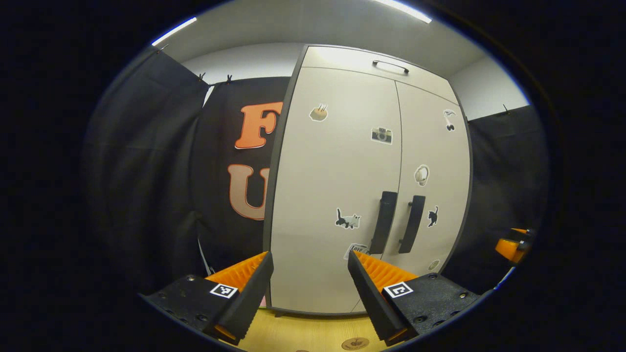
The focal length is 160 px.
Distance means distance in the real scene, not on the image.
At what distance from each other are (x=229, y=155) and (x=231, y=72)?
838mm

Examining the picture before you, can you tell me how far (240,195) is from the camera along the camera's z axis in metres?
0.75

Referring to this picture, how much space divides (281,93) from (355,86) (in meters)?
0.68

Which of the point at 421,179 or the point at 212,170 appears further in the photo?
the point at 212,170

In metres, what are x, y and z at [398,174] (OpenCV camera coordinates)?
(0.175, -0.010, 0.283)

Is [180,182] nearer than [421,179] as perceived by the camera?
No

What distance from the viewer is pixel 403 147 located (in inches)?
11.22

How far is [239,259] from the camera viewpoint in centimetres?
74.3

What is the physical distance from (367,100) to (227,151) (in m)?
0.74

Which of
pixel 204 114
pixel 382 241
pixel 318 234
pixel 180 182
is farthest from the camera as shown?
pixel 204 114

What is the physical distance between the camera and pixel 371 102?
29.4cm

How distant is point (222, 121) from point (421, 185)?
3.254ft

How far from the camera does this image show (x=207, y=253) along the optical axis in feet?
2.23

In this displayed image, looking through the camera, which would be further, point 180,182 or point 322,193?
point 180,182

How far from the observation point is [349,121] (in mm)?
291

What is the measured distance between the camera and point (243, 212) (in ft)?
2.45

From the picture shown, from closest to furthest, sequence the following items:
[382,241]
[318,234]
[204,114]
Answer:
[382,241]
[318,234]
[204,114]

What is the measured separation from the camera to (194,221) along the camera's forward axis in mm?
653

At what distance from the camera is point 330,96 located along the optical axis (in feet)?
0.97

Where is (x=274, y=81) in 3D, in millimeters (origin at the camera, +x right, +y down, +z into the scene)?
(-245, -727, 816)

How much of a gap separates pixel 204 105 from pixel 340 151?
99.6cm

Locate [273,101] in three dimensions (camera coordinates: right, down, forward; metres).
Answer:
(-0.228, -0.517, 0.794)

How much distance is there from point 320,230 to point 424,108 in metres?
0.43
